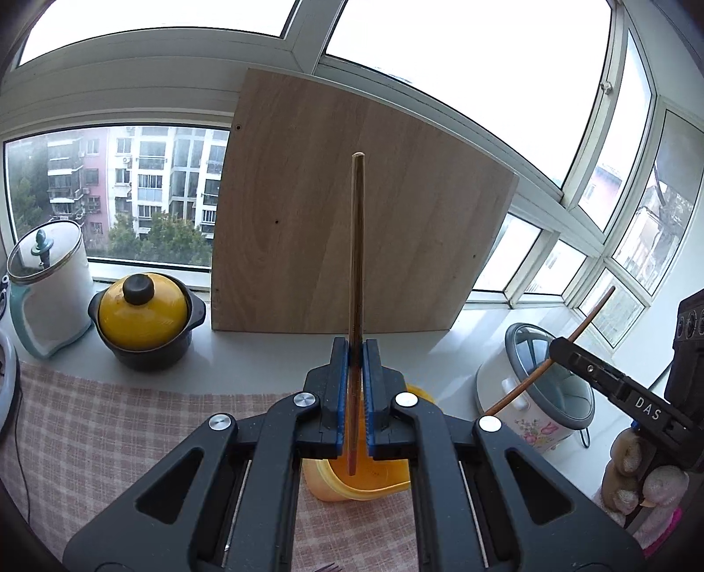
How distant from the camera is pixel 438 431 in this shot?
6.4cm

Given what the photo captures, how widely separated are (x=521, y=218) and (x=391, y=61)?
583 mm

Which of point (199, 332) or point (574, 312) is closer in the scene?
point (199, 332)

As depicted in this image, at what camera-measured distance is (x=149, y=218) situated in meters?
0.402

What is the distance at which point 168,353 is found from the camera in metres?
0.302

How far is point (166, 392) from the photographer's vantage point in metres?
0.296

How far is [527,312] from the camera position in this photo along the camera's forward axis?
93.4 centimetres

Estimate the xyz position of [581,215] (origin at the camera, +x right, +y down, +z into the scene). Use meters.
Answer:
(0.856, -0.233, 0.727)

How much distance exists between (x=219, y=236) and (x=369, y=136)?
10.07 inches

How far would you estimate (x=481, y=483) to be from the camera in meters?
0.052

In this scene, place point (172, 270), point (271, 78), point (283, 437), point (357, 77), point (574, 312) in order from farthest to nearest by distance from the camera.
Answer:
point (574, 312)
point (172, 270)
point (357, 77)
point (271, 78)
point (283, 437)

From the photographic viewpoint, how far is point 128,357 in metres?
0.257

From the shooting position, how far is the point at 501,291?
0.917 meters

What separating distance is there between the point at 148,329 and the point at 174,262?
0.796ft

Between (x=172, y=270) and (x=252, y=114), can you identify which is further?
(x=172, y=270)

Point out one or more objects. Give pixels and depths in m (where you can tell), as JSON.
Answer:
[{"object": "white lidded jar", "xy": [49, 282]}, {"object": "checked cloth", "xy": [110, 440]}, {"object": "yellow plastic container", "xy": [352, 486]}, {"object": "yellow-lidded black pot", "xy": [143, 326], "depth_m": 0.274}, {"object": "large wooden board", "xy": [308, 211], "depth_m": 0.380}, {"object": "brown wooden chopstick", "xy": [357, 264]}]

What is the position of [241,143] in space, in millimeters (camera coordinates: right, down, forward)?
(-144, -173, 297)

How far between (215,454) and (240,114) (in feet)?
1.158
